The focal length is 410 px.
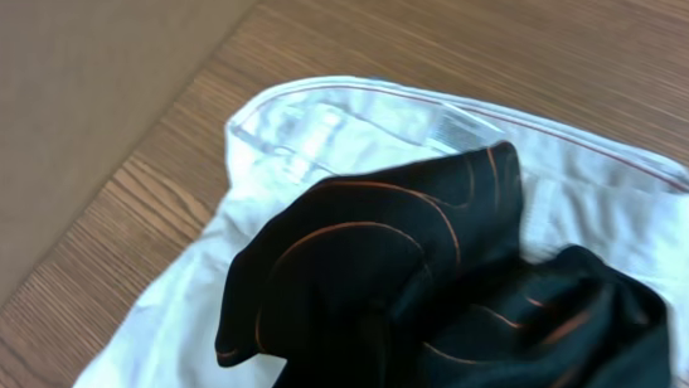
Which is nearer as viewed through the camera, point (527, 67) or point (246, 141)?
point (246, 141)

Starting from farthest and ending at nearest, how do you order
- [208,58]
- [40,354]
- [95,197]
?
1. [208,58]
2. [95,197]
3. [40,354]

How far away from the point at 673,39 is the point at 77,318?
1.690ft

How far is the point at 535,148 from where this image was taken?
0.212 meters

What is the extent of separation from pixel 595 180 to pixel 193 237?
275 mm

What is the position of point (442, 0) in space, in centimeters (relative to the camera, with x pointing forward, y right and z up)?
(35.8, 8.8, 17.2)

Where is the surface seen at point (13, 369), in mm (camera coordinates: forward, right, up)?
(314, -249, -132)

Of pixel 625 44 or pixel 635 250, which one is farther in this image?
pixel 625 44

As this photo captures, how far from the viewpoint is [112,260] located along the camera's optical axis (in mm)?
329

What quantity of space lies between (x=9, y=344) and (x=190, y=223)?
0.541 ft

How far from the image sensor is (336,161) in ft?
0.794

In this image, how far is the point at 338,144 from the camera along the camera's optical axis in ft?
0.808

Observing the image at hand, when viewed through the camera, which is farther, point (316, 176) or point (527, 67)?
point (527, 67)

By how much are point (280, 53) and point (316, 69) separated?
4.0 cm

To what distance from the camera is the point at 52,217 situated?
32.9 centimetres

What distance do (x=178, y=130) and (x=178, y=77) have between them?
47 millimetres

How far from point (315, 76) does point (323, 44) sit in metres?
0.033

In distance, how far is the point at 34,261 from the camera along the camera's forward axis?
33.6cm

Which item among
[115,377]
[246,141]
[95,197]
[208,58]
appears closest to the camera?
[115,377]

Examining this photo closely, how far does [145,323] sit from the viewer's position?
220 millimetres

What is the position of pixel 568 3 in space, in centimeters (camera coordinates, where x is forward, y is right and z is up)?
(33.8, 19.1, 16.3)

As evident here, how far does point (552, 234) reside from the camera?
19.4 cm

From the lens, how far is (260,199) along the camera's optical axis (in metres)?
0.242
